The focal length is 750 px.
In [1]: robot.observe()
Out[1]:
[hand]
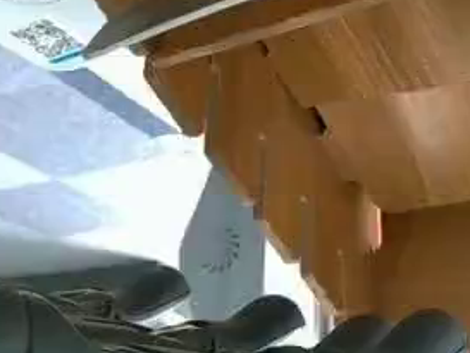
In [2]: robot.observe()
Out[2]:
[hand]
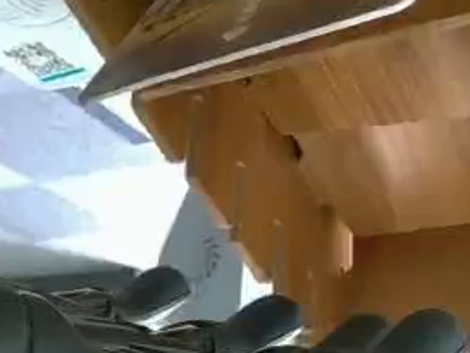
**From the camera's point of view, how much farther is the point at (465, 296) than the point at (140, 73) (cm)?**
13.2 cm

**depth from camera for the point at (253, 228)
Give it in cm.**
22.4 cm

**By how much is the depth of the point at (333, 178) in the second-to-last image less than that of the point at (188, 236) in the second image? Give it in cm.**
123.0 cm

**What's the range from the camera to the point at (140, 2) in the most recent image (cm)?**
17.7 cm

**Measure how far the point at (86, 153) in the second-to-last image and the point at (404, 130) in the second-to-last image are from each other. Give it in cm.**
210.2 cm

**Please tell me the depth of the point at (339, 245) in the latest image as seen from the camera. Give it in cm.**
27.3 cm

